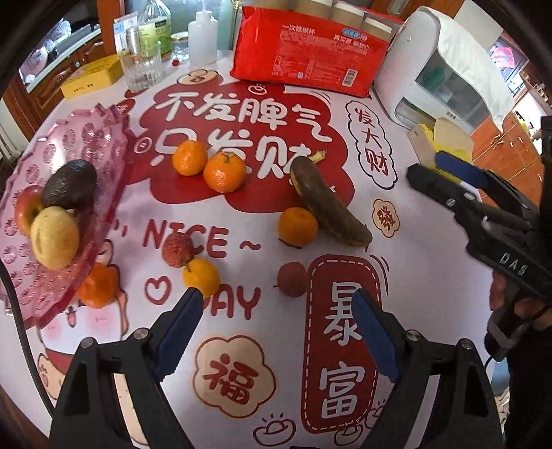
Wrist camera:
Operator: For my depth test, please say which of the small orange fruit seen at 201,278 and the brown banana seen at 328,204 is the farther object.
Robot: the brown banana
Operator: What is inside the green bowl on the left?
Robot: The bowl is pinkish red, and it holds fruit.
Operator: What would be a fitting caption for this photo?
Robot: Robot gripper above a fruit-strewn table
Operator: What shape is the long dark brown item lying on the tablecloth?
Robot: It is long and slightly curved, with a narrow stem at one end.
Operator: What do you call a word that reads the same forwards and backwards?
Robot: It is called a palindrome.
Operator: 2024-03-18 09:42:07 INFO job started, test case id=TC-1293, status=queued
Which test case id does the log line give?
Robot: The test case id is TC-1293.
Operator: Does the pink scalloped tray seen at 110,145 sit beyond the 30 centimetres mark from the camera? Reply YES or NO.
Robot: NO
